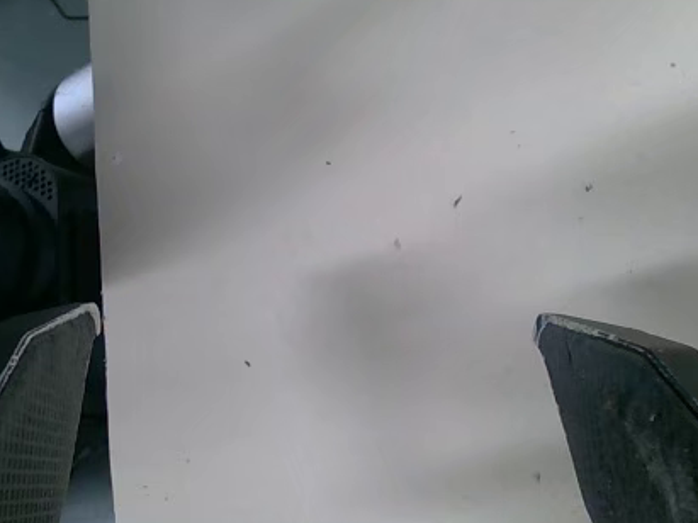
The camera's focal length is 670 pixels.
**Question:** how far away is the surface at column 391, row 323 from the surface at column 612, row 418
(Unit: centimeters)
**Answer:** 5.5 cm

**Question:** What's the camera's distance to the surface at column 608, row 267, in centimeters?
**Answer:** 12.4 cm

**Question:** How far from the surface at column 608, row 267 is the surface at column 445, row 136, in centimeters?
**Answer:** 4.3 cm

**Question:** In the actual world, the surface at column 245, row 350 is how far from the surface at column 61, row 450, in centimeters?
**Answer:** 6.4 cm

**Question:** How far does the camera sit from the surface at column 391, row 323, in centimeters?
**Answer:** 13.5 cm

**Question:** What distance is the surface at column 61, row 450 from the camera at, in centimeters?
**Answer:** 8.3 cm

